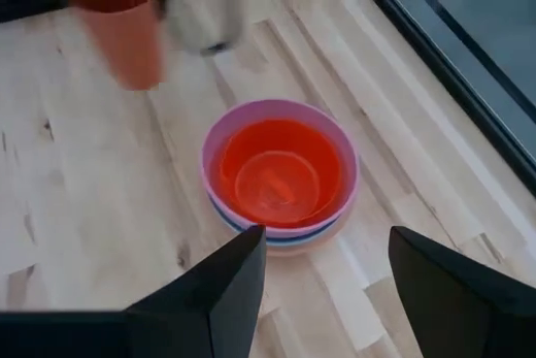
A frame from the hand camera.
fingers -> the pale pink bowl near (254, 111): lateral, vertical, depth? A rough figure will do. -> 6 cm left, 1 cm up, 26 cm forward
